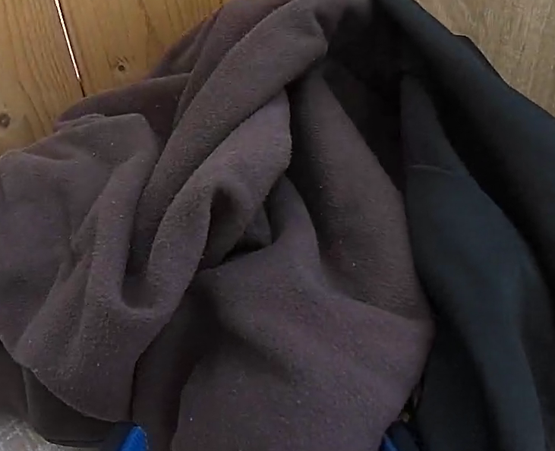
> What's the camera's distance to point (464, 107)? [centimetres]
13
> Kindly provide the distance between point (464, 107) and point (272, 391). [centimetres]
10
> Give me the depth of point (128, 396). [centimetres]
12
> Give me the range from the camera to point (272, 391). [centimetres]
10
> Quick one: depth of point (115, 144)? [centimetres]
16
> How far does point (351, 334) lie from the point of view of this shot? [centimetres]
11
